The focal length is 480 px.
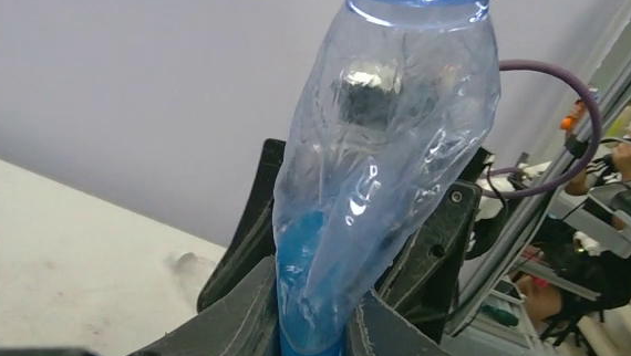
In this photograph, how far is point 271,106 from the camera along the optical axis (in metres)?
0.774

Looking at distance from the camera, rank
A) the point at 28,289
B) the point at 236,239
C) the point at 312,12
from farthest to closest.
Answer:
the point at 312,12 → the point at 28,289 → the point at 236,239

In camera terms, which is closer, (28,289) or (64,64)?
(28,289)

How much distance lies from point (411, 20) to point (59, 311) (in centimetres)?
61.1

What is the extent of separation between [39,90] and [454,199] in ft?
2.462

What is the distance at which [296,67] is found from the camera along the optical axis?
748 millimetres

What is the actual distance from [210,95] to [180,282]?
0.964 feet

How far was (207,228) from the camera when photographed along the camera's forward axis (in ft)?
2.843

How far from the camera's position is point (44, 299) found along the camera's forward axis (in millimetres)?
582

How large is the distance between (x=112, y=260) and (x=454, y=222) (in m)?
0.571

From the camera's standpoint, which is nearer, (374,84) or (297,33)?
(374,84)

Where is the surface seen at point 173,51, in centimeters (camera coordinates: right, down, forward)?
(-21.5, -19.1, 74.8)

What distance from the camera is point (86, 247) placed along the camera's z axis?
68.7 centimetres

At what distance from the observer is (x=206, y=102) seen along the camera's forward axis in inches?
30.55

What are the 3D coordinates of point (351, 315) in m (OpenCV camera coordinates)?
(0.007, 0.028, 0.095)

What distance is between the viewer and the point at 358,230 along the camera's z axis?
10.4cm

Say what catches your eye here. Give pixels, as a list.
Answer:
- bottle (382,142)

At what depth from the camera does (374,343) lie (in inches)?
3.14
